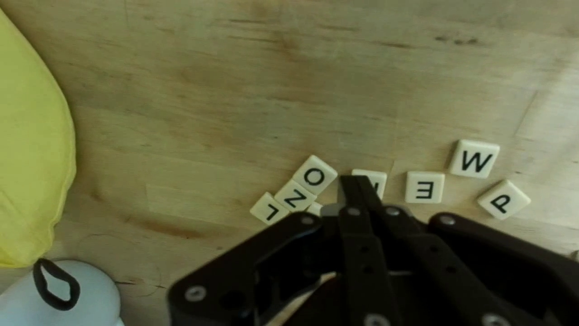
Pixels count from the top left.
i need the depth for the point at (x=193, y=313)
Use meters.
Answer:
Roughly 0.080 meters.
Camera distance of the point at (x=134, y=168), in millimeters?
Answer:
The depth is 207 millimeters.
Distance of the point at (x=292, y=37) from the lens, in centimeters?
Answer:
The depth is 15.3 centimeters.
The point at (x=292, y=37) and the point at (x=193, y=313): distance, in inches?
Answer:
About 4.8 inches.
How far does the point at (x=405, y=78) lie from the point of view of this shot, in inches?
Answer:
I'd say 6.1 inches.
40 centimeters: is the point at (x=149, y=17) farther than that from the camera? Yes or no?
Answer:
No
